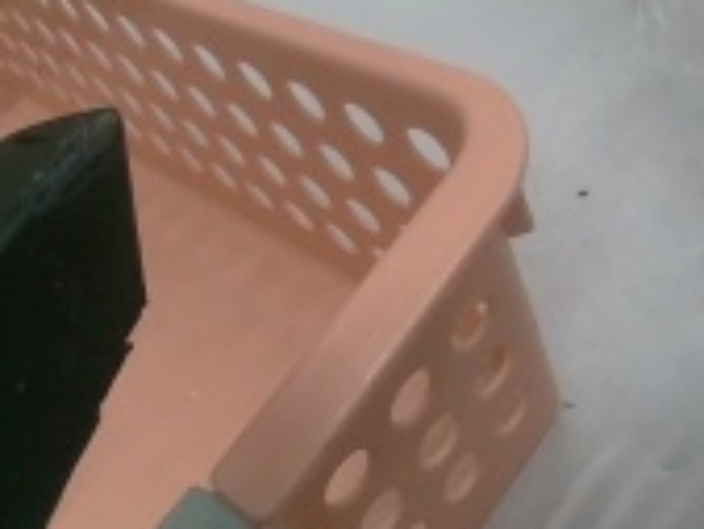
The front-to-back separation from pixel (297, 64) back to pixel (168, 443) is 57 millimeters.
The front-to-back separation from pixel (493, 322) back to pixel (10, 122) is 178 millimeters.
Pixel (160, 31) is at a depth of 190 millimeters.
The range from the camera to pixel (347, 231) is 199 millimeters.
The estimated distance from pixel (493, 322) to pixel (347, 231) is 60 millimeters.
In camera coordinates, pixel (539, 268) has a depth of 206 millimeters.
Pixel (160, 31) lies at a distance from pixel (168, 443) of about 93 millimeters.
